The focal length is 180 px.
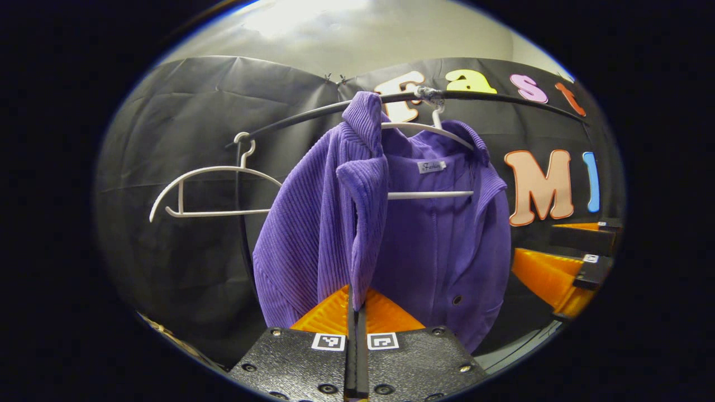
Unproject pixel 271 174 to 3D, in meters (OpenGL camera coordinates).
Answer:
(-0.301, 0.118, -0.574)

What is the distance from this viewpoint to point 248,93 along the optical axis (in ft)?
1.551

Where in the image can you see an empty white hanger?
[217, 168]

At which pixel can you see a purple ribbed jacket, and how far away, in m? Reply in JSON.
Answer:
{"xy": [442, 245], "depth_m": 0.233}

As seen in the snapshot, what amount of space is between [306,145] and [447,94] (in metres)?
0.628

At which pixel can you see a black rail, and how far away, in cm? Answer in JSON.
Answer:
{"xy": [301, 115], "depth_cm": 25.5}

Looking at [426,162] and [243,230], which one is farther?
[243,230]

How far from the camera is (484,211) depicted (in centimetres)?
18.7

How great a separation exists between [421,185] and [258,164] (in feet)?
1.799

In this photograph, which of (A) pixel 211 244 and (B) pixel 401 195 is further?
(A) pixel 211 244

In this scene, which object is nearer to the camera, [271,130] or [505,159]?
[271,130]

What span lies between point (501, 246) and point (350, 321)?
28.1cm

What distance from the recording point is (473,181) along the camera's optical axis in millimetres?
226

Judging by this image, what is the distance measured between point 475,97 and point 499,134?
423mm

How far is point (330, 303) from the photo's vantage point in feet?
0.330

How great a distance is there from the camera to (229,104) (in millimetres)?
421

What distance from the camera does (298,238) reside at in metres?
0.141

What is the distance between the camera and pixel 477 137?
172 mm

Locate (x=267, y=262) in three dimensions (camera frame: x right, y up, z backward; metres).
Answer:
(-0.078, -0.058, -0.136)

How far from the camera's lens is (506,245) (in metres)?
0.219
